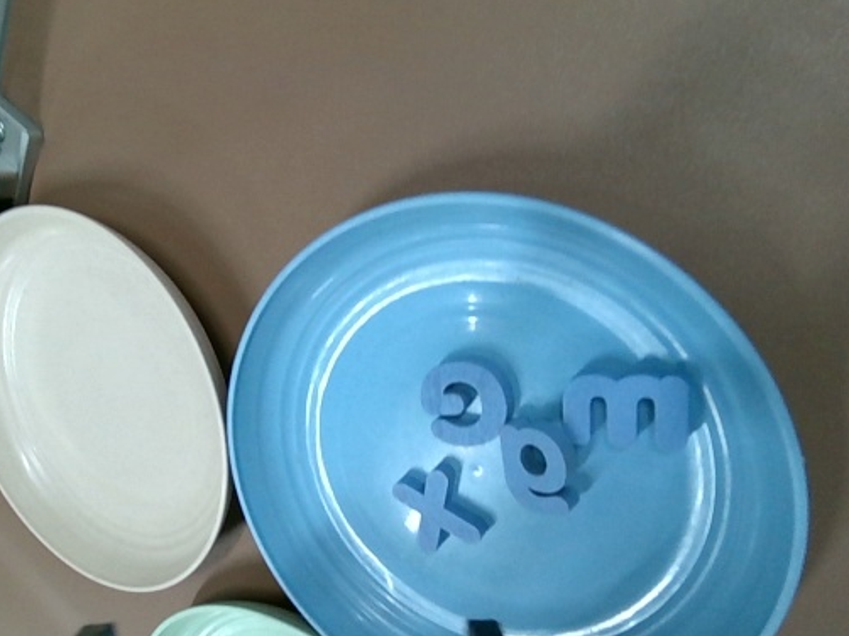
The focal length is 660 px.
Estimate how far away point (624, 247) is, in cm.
17.5
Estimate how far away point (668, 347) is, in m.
0.190
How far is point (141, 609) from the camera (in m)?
0.385
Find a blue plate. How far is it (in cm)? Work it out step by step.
Position in the image: (604, 574)
Edges: (230, 443), (805, 478)
Span in pixels = √((805 - 230)² + (478 - 443)²) = 576 px
True span ≈ 19.2 cm
Distance = focal length · true span / span in pixels = 660 · 19.2 / 576 = 22.0 cm
